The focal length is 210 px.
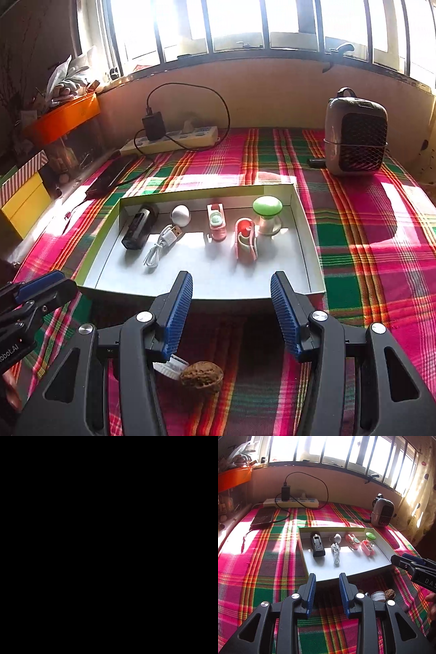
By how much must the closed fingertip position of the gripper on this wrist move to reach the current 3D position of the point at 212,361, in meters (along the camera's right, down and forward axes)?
(-0.014, 0.078, 0.015)

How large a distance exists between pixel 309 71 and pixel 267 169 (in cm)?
31.3

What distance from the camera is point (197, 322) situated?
17.0cm

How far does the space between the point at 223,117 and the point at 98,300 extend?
1.686 feet

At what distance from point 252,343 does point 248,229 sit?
0.119 m

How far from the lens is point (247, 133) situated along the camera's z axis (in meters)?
0.487

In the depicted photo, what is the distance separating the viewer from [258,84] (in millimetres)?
439

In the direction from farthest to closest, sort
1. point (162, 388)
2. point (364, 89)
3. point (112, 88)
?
point (112, 88)
point (364, 89)
point (162, 388)

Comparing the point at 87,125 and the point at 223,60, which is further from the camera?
the point at 87,125

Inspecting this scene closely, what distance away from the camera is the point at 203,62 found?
1.391ft

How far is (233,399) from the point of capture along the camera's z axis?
0.114 m

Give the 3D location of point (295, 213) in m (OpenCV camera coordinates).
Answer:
(0.093, -0.006, 0.236)

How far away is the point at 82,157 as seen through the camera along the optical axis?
0.508 m

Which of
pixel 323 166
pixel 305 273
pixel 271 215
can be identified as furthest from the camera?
pixel 323 166

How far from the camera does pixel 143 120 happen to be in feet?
1.470

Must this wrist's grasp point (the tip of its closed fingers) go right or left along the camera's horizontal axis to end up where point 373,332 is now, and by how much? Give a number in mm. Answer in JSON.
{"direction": "right", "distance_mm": 54}

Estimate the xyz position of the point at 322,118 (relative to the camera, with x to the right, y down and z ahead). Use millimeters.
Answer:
(277, -271, 456)

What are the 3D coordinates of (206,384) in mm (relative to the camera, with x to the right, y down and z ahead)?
(-10, 116, 109)

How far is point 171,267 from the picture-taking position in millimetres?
220

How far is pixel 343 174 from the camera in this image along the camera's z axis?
29.1cm

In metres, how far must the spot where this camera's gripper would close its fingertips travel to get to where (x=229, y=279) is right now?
0.074

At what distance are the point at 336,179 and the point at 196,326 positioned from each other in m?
0.300

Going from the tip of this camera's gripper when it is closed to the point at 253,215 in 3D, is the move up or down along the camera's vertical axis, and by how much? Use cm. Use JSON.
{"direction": "up", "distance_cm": 4.4}

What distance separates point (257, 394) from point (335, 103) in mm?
365

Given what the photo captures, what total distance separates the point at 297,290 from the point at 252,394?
0.105 m

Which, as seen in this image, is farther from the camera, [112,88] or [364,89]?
[112,88]

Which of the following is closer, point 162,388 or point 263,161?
point 162,388
